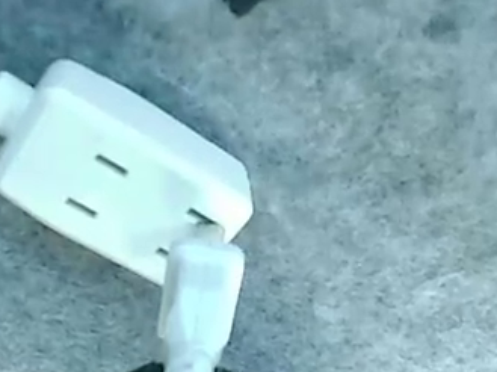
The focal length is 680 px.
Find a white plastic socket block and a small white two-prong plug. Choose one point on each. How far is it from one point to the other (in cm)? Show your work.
White plastic socket block: at (120, 188), depth ≈ 14.8 cm
Small white two-prong plug: at (198, 298), depth ≈ 12.9 cm
Difference across the image ≈ 2.9 cm
Depth difference = 14.8 − 12.9 = 1.9 cm
Total distance = √(difference across the image² + depth difference²) = √(2.9² + 1.9²) = 3.5 cm
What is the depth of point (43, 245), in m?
0.180
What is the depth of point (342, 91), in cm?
15.7
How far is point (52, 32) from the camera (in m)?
0.151
